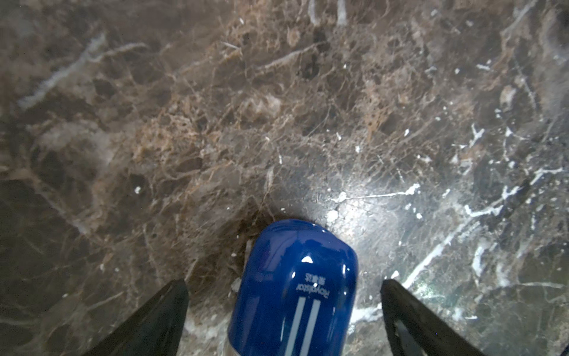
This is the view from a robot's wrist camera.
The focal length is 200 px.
depth check: the spot at pixel (321, 333) beyond the spot at pixel (263, 186)?
No
Tell me the distance from the viewpoint to the electric shaver at (295, 290). Give it in m.
Around 0.086 metres
So how far away from us is the spot at pixel (399, 49) in this picture (m)?
Around 0.120 metres
